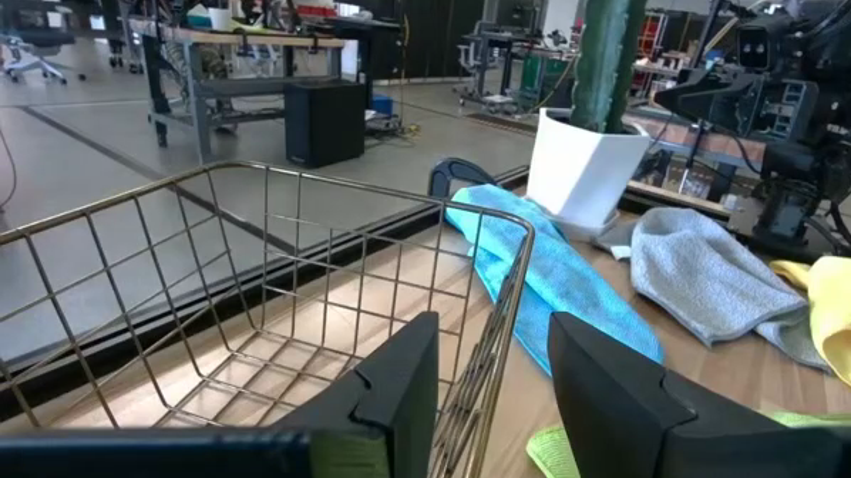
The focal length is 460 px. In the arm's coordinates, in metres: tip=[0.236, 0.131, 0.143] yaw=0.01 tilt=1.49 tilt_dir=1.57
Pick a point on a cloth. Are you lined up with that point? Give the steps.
Cloth: pixel (700, 273)
Where the gripper would land if it went straight down: below the picture
Gap right in the picture ~ 0.253 m
Gap up in the picture ~ 0.325 m
Picture right, in the arm's axes = (cos(yaw), sin(yaw)) = (cos(0.01), sin(0.01)) = (1.000, 0.010)
Picture up, in the arm's axes = (-sin(yaw), cos(yaw)) = (-0.010, 1.000)
Move = gap right * picture right + gap up * picture up = 0.253 * (1.000, 0.010) + 0.325 * (-0.010, 1.000) = (0.250, 0.328) m
New position = tip + move = (0.236, 0.131) + (0.250, 0.328) = (0.486, 0.459) m
Length of the move = sqrt(0.250**2 + 0.328**2) = 0.412 m
Lined up (within 0.02 m)? 0.412 >= 0.02, so no
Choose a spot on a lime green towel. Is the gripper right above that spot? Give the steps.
Lime green towel: pixel (548, 448)
Where the gripper would land if it went straight down: below the picture
Gap right in the picture ~ 0.061 m
Gap up in the picture ~ 0.106 m
Picture right, in the arm's axes = (cos(yaw), sin(yaw)) = (cos(0.01), sin(0.01)) = (1.000, 0.010)
Picture up, in the arm's axes = (-sin(yaw), cos(yaw)) = (-0.010, 1.000)
Move = gap right * picture right + gap up * picture up = 0.061 * (1.000, 0.010) + 0.106 * (-0.010, 1.000) = (0.060, 0.107) m
New position = tip + move = (0.236, 0.131) + (0.060, 0.107) = (0.296, 0.238) m
Length of the move = sqrt(0.060**2 + 0.107**2) = 0.123 m
Lined up (within 0.02 m)? 0.123 >= 0.02, so no
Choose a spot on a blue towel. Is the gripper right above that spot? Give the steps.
Blue towel: pixel (567, 288)
Where the gripper would land if it went straight down: below the picture
Gap right in the picture ~ 0.108 m
Gap up in the picture ~ 0.285 m
Picture right, in the arm's axes = (cos(yaw), sin(yaw)) = (cos(0.01), sin(0.01)) = (1.000, 0.010)
Picture up, in the arm's axes = (-sin(yaw), cos(yaw)) = (-0.010, 1.000)
Move = gap right * picture right + gap up * picture up = 0.108 * (1.000, 0.010) + 0.285 * (-0.010, 1.000) = (0.105, 0.286) m
New position = tip + move = (0.236, 0.131) + (0.105, 0.286) = (0.341, 0.417) m
Length of the move = sqrt(0.105**2 + 0.286**2) = 0.305 m
Lined up (within 0.02 m)? 0.305 >= 0.02, so no
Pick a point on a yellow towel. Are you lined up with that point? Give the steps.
Yellow towel: pixel (848, 342)
Where the gripper would land if it went straight down: below the picture
Gap right in the picture ~ 0.321 m
Gap up in the picture ~ 0.213 m
Picture right, in the arm's axes = (cos(yaw), sin(yaw)) = (cos(0.01), sin(0.01)) = (1.000, 0.010)
Picture up, in the arm's axes = (-sin(yaw), cos(yaw)) = (-0.010, 1.000)
Move = gap right * picture right + gap up * picture up = 0.321 * (1.000, 0.010) + 0.213 * (-0.010, 1.000) = (0.319, 0.216) m
New position = tip + move = (0.236, 0.131) + (0.319, 0.216) = (0.555, 0.347) m
Length of the move = sqrt(0.319**2 + 0.216**2) = 0.385 m
Lined up (within 0.02 m)? 0.385 >= 0.02, so no
